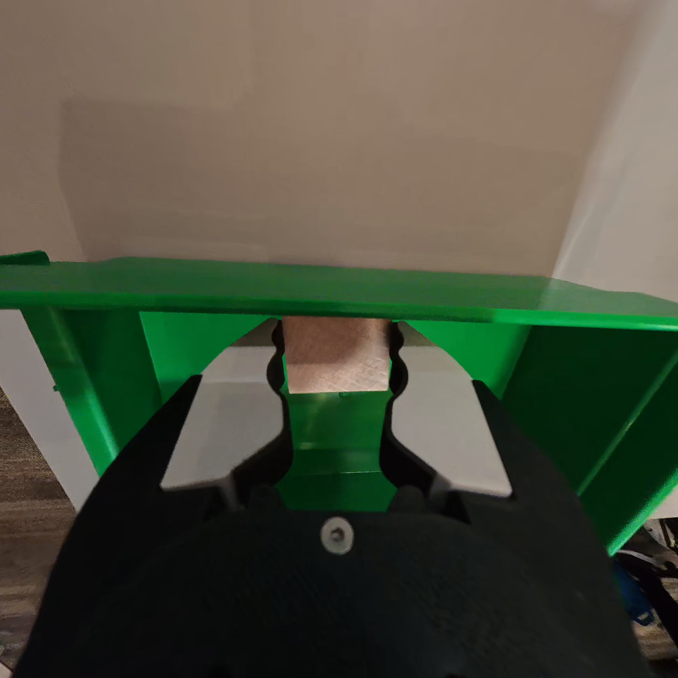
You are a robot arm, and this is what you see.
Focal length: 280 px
Tell me the distance from the camera to the light wooden block at (335, 357). [millimeters] No need to be exact. Digits only.

131

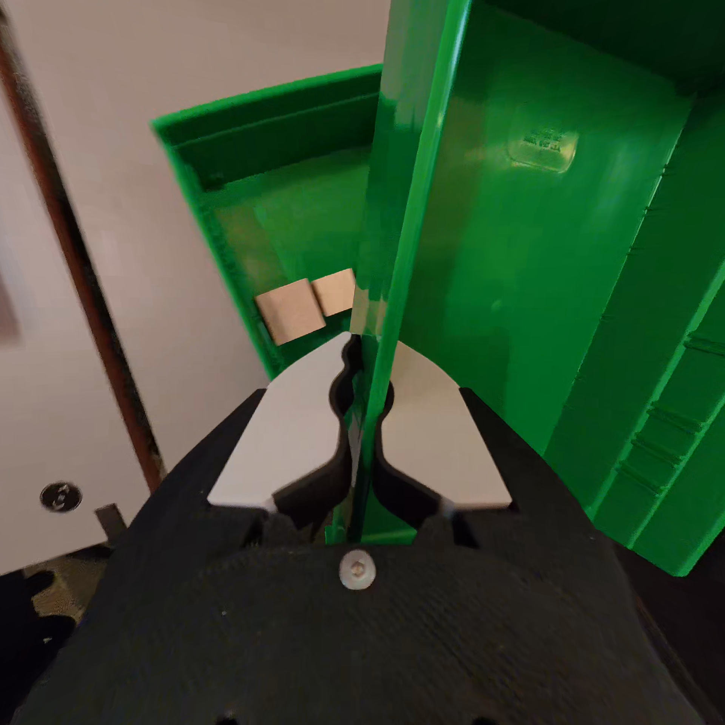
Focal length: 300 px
Tell me the distance from the camera to the empty green bin at (510, 274). [millimeters] No need to be exact. Digits only.

183

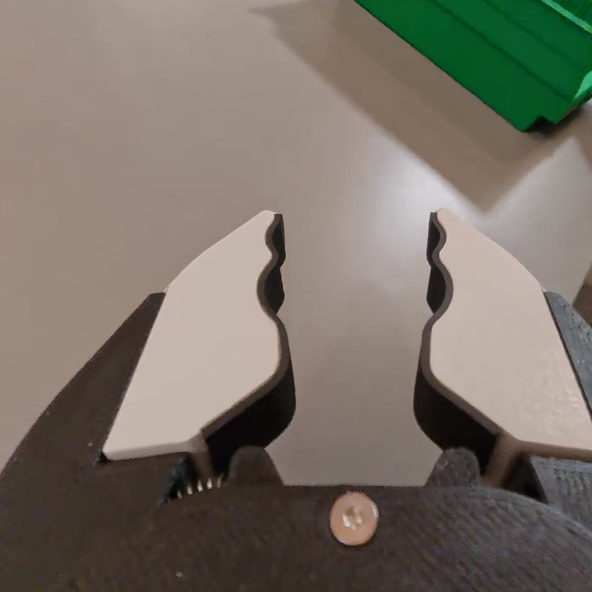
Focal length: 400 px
Tell me the distance from the camera to the surface at (573, 374). [millimeters] No need to be exact. Digits only.

67

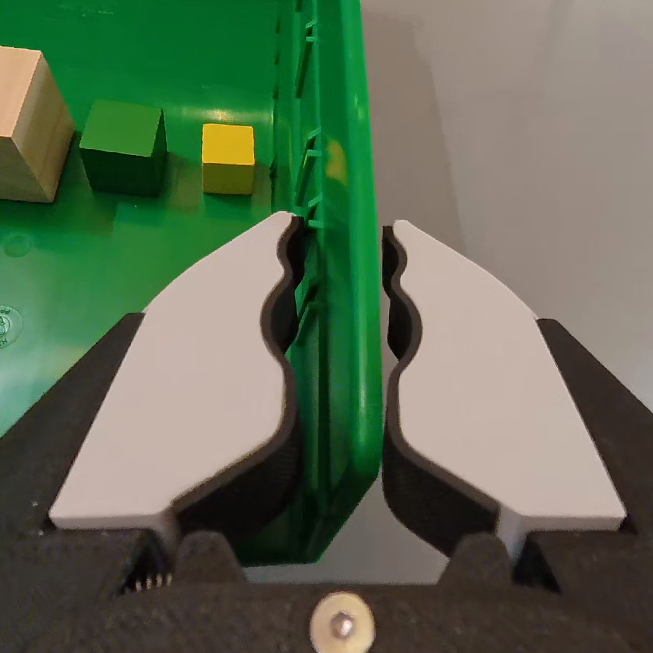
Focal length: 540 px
Tell me the distance from the camera to the small green cube at (122, 146). [millimeters] No need to be exact. Digits only.

190

